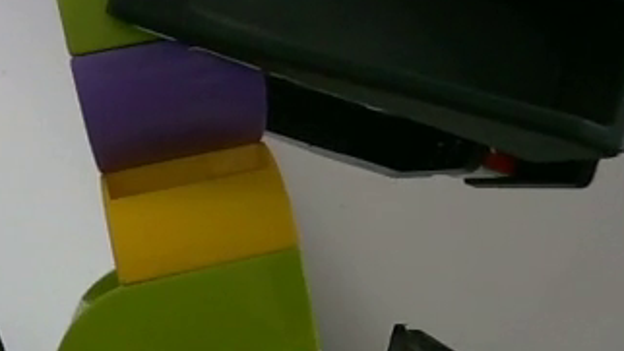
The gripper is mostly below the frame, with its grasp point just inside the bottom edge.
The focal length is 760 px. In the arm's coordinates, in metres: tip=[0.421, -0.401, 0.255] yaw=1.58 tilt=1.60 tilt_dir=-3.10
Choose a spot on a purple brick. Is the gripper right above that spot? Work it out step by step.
Purple brick: at (165, 99)
Where the gripper would land: (192, 345)
Gap right in the image ≈ -0.036 m
Gap up in the image ≈ 0.016 m
Image right, in the arm's axes = (cos(yaw), sin(yaw)) = (cos(1.58), sin(1.58)) = (-0.009, 1.000)
Image up, in the arm's axes = (-sin(yaw), cos(yaw)) = (-1.000, -0.009)
Move = gap right × image right + gap up × image up = -0.036 × (-0.009, 1.000) + 0.016 × (-1.000, -0.009) = (-0.016, -0.036) m
Goal = tip + move = (0.421, -0.401) + (-0.016, -0.036) = (0.405, -0.437) m
Length of the move = √((-0.016)² + (-0.036)²) = 0.039 m
Lined up (within 0.02 m)? 0.039 ≥ 0.02, so no
